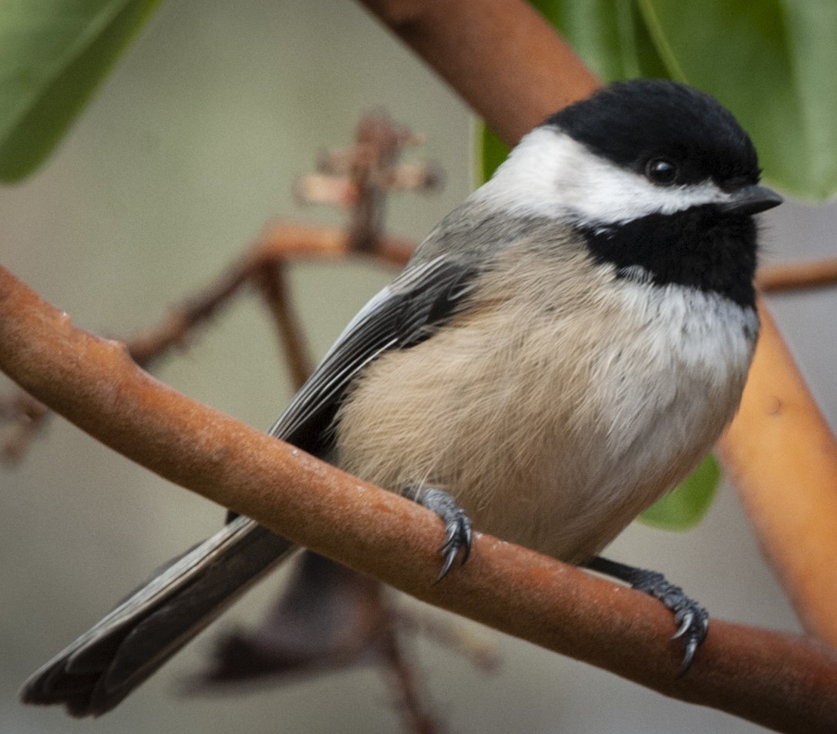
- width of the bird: 7 centimeters.
